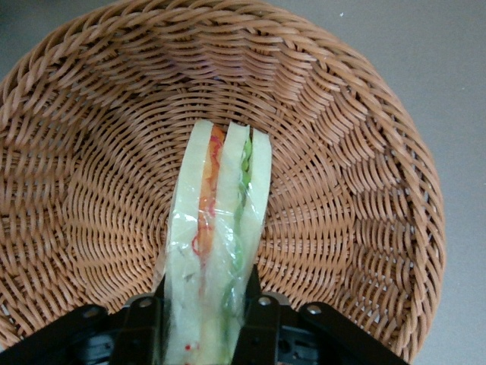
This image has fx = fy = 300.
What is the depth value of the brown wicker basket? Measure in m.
~0.203 meters
